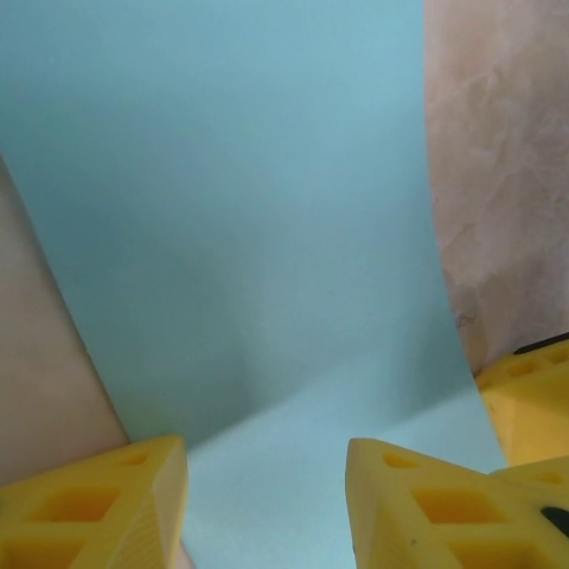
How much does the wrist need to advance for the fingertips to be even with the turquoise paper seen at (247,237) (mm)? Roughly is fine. 20 millimeters
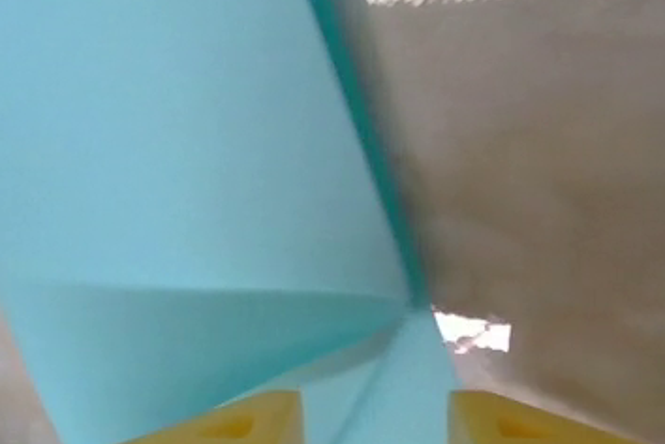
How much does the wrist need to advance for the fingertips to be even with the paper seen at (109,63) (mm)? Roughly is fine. 42 millimeters
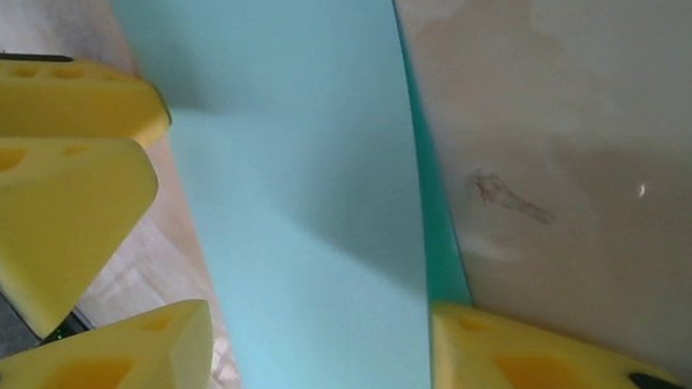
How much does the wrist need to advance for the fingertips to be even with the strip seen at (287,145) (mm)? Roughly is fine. 27 millimeters
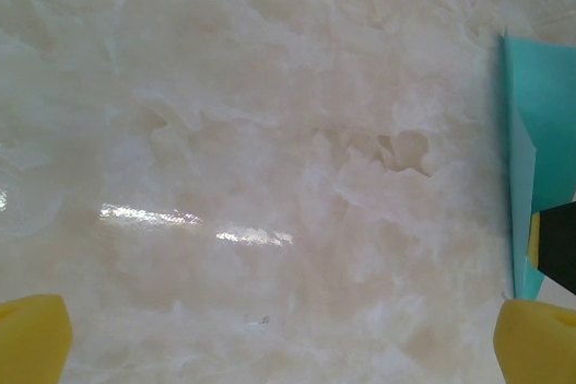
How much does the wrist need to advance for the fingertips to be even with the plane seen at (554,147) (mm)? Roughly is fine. 212 millimeters
